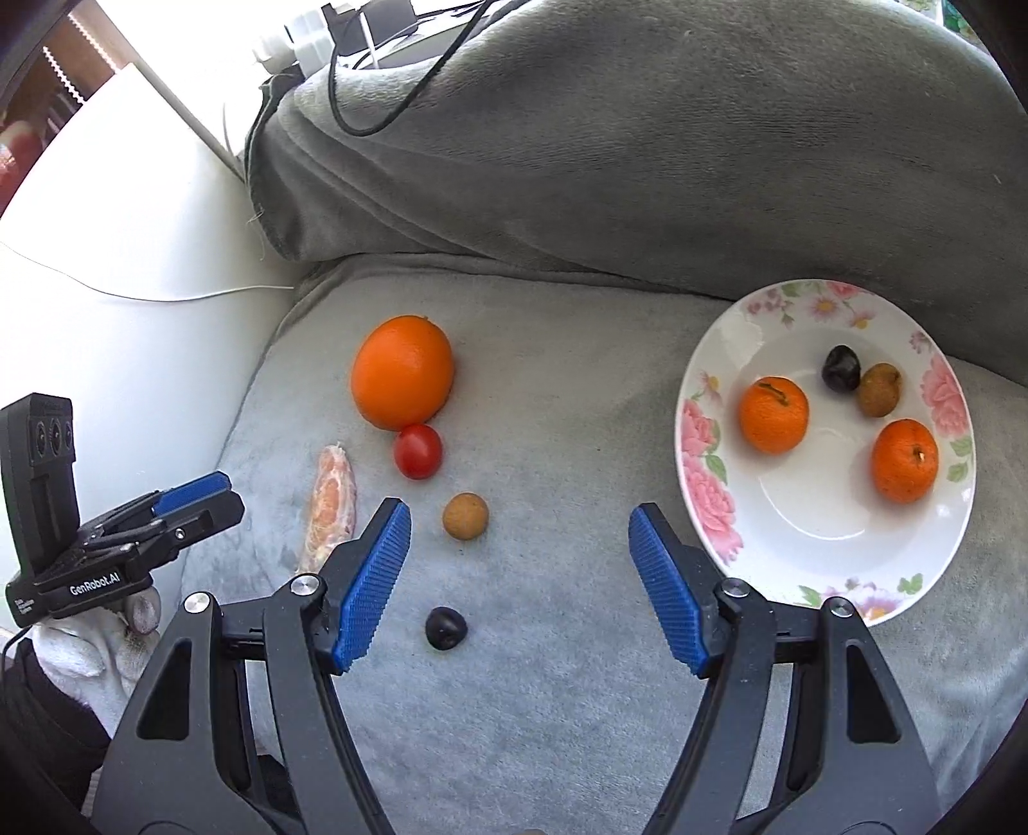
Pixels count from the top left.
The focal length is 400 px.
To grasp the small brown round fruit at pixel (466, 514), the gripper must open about 25 mm.
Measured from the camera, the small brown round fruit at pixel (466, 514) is 200 mm away.
